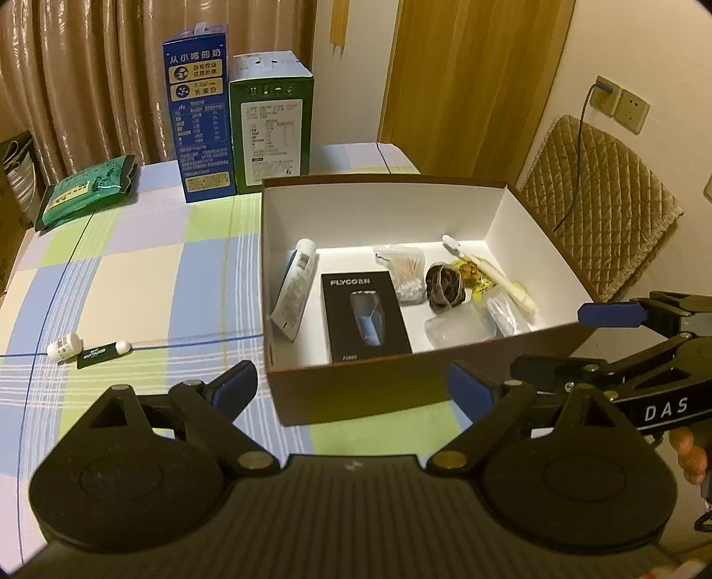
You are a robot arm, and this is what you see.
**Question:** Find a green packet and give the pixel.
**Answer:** (86, 189)

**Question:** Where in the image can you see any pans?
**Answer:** Not found.

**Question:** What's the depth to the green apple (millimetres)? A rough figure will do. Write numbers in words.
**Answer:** Green apple not found.

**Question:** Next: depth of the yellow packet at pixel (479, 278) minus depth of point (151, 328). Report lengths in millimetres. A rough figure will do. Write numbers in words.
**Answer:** Eighty-two millimetres.

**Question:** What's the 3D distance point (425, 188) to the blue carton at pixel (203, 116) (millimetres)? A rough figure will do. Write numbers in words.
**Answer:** Three hundred thirty-five millimetres.

